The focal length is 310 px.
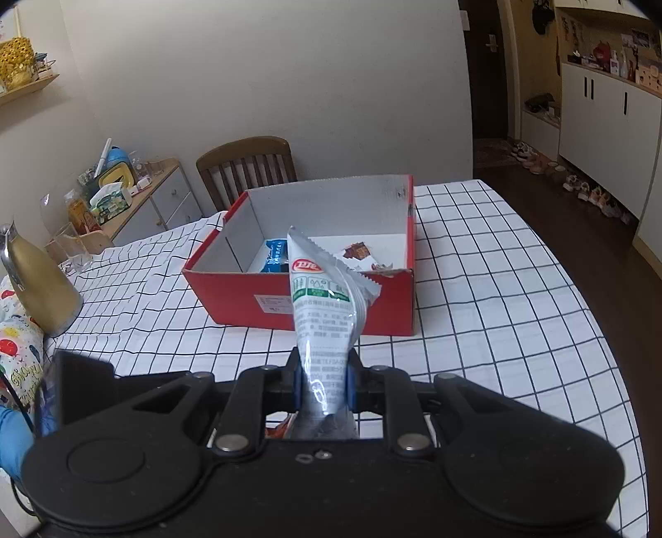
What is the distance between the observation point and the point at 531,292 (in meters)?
0.344

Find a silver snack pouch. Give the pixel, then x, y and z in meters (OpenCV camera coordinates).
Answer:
(327, 306), at (0.001, 0.011, 0.132)

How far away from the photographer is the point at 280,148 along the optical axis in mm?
1054

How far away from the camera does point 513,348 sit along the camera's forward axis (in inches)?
11.70

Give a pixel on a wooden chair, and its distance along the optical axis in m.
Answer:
[248,166], 1.215 m

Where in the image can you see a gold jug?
(37,290)

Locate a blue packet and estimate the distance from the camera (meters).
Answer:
(275,255), 0.456 meters

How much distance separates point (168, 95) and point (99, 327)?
3.296 feet

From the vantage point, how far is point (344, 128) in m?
1.122

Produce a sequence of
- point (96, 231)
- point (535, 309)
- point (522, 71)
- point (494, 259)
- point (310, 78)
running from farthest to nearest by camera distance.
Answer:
1. point (522, 71)
2. point (310, 78)
3. point (96, 231)
4. point (494, 259)
5. point (535, 309)

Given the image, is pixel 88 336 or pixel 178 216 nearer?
pixel 88 336

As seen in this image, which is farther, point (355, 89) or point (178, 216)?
point (178, 216)

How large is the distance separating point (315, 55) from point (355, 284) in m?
1.141

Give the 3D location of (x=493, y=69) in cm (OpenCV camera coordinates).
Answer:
(155.1, -194.8, 200.6)

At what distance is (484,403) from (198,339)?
1.365ft

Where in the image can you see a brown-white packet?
[360,255]

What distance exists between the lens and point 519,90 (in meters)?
1.971

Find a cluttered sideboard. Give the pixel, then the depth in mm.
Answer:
[146,222], 936 mm

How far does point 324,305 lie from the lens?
0.432 feet

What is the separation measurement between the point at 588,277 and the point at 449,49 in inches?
50.51

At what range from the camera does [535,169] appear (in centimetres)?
194.1

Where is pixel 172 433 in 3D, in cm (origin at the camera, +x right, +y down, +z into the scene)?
(-3.3, 3.3, 5.5)

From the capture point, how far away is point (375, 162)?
1.223 m
